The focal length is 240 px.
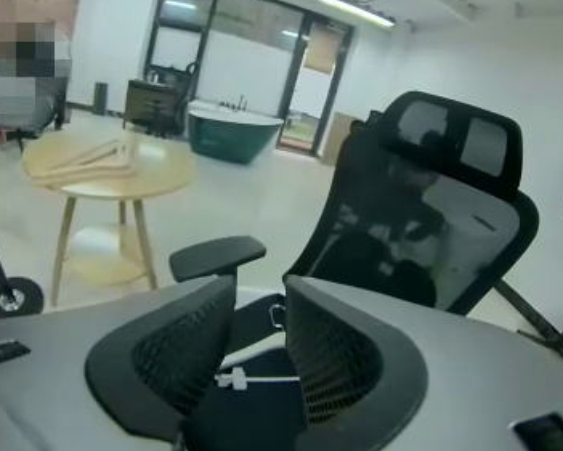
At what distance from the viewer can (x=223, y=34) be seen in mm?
4738

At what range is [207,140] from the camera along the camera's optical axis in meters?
4.091

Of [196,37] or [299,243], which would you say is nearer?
[299,243]

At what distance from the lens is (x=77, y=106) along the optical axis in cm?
466.6

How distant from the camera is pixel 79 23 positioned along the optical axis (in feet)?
11.473

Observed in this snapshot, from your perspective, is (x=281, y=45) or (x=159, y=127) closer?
(x=159, y=127)

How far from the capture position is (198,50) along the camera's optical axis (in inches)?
190.49

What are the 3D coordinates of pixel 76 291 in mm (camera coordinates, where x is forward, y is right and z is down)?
(1425, -1392, 554)

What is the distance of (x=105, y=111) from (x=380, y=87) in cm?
756.0

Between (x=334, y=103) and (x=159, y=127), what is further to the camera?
(x=334, y=103)

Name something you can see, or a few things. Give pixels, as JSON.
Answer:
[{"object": "hanger", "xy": [267, 379]}]

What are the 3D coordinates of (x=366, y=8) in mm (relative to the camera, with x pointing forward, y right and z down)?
(3531, 1871, -4163)

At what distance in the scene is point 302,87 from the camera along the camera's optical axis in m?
5.839

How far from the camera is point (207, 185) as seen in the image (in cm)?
340.9

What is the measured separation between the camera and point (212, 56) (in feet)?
16.388

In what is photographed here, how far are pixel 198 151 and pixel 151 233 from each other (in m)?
2.625

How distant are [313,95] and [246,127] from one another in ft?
10.394

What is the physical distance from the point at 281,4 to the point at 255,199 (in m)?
5.292
